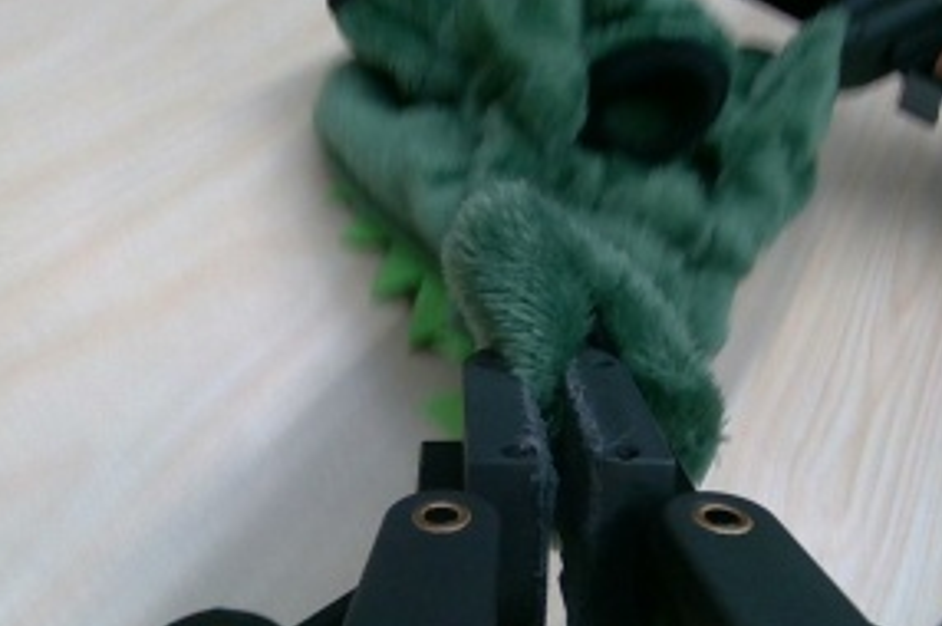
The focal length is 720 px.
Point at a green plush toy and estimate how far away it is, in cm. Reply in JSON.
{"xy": [578, 146], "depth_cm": 19.0}
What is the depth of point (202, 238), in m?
0.210
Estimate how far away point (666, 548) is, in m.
0.072
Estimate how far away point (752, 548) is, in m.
0.068
